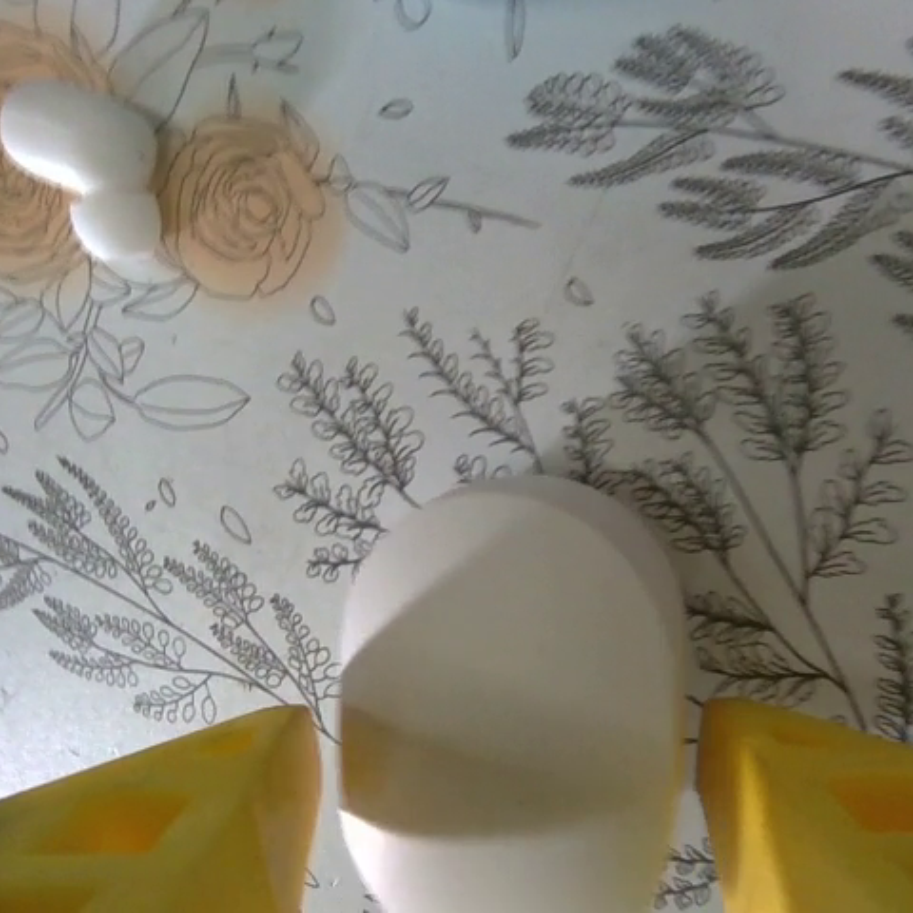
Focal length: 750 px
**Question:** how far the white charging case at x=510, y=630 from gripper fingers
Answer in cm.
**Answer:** 1.9

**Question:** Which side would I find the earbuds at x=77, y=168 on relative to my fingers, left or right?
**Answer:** left

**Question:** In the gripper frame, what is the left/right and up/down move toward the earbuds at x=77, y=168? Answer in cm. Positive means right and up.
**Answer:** [-6.0, 6.5]

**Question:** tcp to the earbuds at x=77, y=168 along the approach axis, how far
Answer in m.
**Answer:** 0.040

